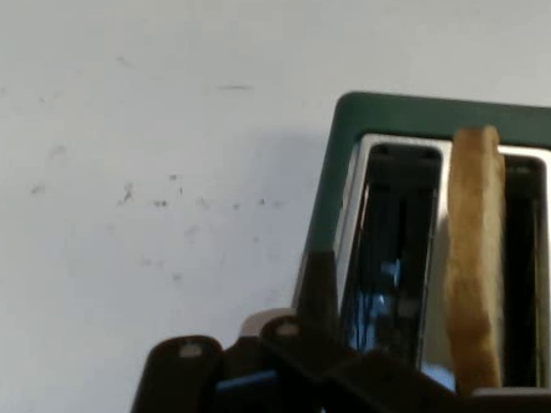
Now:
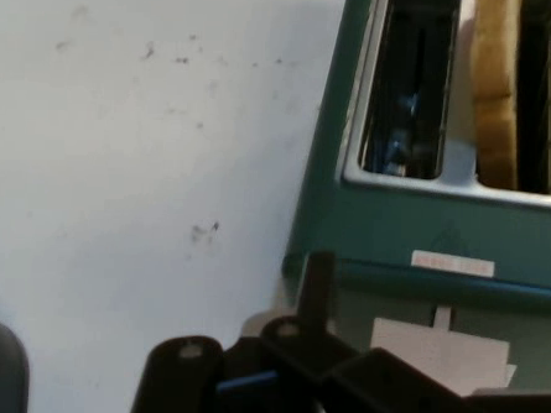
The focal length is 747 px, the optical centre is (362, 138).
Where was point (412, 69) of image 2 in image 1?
[395, 235]
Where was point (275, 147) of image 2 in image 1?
[256, 301]
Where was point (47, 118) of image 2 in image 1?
[19, 272]
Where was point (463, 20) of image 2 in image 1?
[442, 209]
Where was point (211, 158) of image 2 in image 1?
[187, 316]
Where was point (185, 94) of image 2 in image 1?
[163, 242]
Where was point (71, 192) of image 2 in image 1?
[39, 358]
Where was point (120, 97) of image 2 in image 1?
[95, 246]
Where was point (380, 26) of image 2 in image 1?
[355, 215]
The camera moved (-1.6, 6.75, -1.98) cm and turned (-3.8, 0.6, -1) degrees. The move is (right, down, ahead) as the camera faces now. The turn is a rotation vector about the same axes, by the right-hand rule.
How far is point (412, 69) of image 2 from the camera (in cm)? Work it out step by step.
Match in image 1: (395, 235)
Lens distortion: small
With the camera's turn undone = (395, 235) rotated by (3.8, -0.6, 1) degrees = (386, 185)
Parallax in y = 185 - 69 = 116 px
Pixels from centre = 185 - 138 = 47 px
Depth = (focal length * move down - pixels from centre * move ahead) / parallax = (747 * 6.75 - 47 * (-1.98)) / 116 = (5042.25 - (-93.06)) / 116 = 5135.31 / 116 = 44.3 cm
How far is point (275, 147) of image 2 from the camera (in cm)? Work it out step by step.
Match in image 1: (256, 301)
Lens distortion: small
With the camera's turn undone = (256, 301) rotated by (3.8, -0.6, 1) degrees = (247, 248)
Parallax in y = 248 - 147 = 101 px
Pixels from centre = 248 - 138 = 110 px
Depth = (focal length * move down - pixels from centre * move ahead) / parallax = (747 * 6.75 - 110 * (-1.98)) / 101 = (5042.25 - (-217.8)) / 101 = 5260.05 / 101 = 52.1 cm
